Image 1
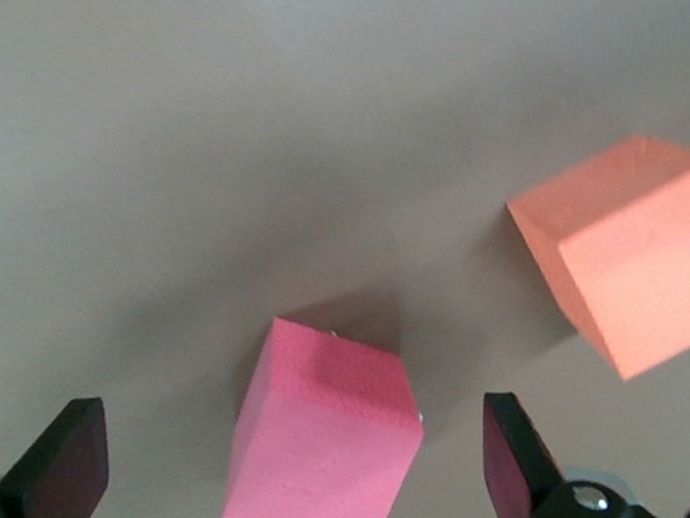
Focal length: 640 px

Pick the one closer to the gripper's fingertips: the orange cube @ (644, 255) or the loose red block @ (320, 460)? The loose red block.
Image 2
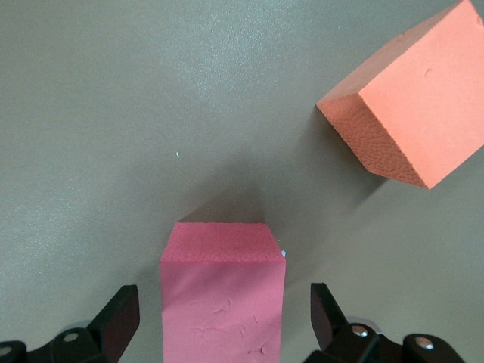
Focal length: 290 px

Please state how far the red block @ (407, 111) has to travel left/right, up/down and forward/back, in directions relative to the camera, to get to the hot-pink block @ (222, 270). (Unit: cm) Left by 8.3 centimetres, down by 7.1 centimetres, forward by 0.2 centimetres.
